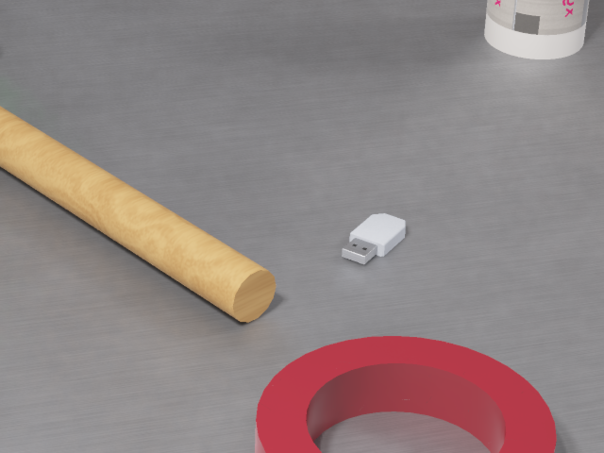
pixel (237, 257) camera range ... 793 mm
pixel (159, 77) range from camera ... 991 mm
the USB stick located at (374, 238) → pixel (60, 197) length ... 146 mm
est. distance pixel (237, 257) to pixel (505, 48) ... 299 mm
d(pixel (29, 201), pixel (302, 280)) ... 143 mm
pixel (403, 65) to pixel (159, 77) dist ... 134 mm
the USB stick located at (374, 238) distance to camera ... 846 mm
